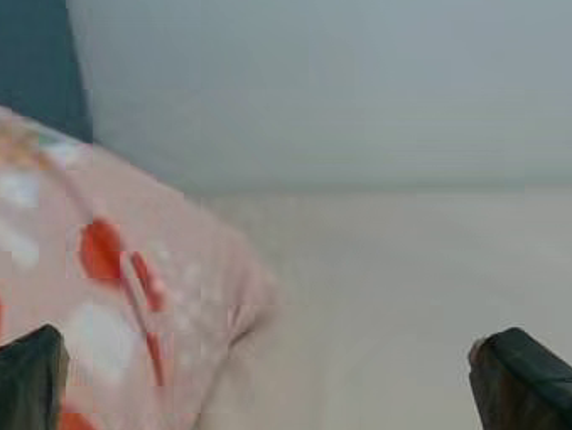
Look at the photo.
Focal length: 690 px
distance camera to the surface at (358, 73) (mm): 877
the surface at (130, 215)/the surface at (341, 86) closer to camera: surface at (130, 215)
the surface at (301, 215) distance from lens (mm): 851
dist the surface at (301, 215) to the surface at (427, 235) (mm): 157
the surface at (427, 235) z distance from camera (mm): 775
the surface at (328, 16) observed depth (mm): 865
